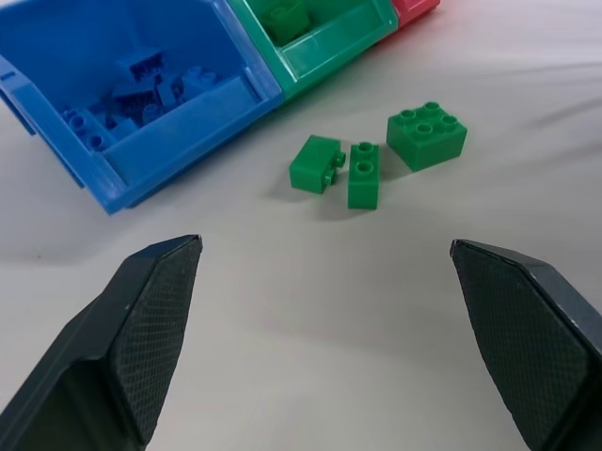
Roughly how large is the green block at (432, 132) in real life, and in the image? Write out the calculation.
Actual span ≈ 3.9 cm
Endpoints: (391, 147), (459, 123)
Span in pixels = √((459 - 391)² + (147 - 123)²) = 72 px
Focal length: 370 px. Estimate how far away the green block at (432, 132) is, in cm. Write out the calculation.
Distance from the camera = focal length · actual span / span in pixels = 370 · 3.9 / 72 = 20.0 cm
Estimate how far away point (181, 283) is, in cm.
8.5
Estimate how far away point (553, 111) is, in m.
0.226
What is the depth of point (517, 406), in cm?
7.2
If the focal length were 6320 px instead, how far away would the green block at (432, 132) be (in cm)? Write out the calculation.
Distance from the camera = focal length · actual span / span in pixels = 6320 · 3.9 / 72 = 342.3 cm
